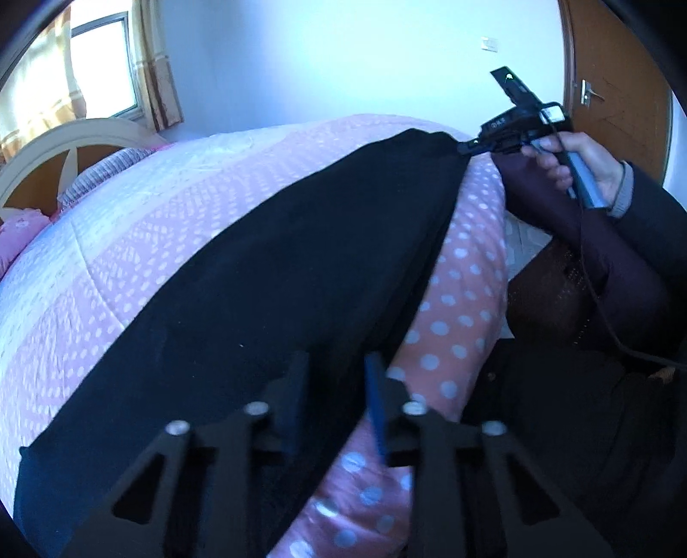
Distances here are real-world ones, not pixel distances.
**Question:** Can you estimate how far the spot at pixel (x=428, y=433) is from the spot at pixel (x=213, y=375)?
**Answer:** Just about 10.6 centimetres.

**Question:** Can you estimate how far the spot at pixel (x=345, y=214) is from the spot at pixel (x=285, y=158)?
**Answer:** Just about 27.6 centimetres.

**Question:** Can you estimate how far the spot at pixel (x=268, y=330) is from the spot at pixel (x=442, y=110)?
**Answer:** Just about 135.8 centimetres.

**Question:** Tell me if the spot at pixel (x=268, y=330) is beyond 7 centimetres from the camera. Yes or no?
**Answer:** yes

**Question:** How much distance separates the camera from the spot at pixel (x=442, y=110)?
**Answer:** 97.7 centimetres, roughly.

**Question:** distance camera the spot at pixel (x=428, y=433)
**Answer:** I'd say 6.0 centimetres.

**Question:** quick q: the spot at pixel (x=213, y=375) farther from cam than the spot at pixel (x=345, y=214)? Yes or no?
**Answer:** no

